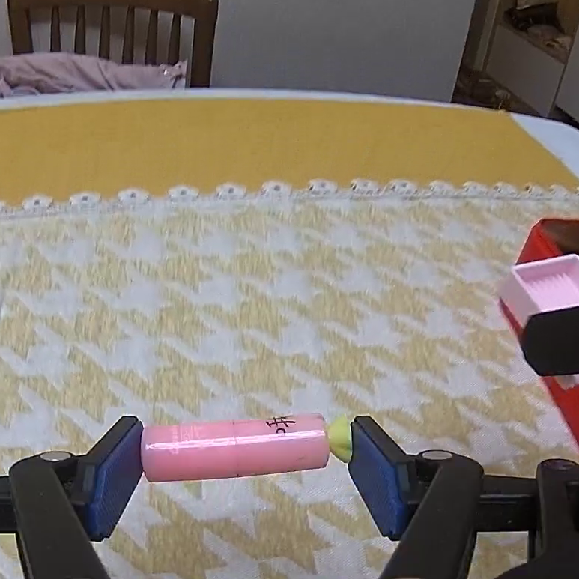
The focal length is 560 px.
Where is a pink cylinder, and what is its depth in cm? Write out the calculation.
Position in the image: (219, 449)
Endpoints: (233, 420), (237, 477)
Size in pixels = √((237 − 233)² + (477 − 420)²) = 57 px
Physical size ≈ 1.5 cm
Depth = focal length × physical size / size in pixels = 560 × 1.5 / 57 = 14.7 cm
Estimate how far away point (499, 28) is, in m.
2.663
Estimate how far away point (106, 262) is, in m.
0.339
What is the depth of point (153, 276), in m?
0.334
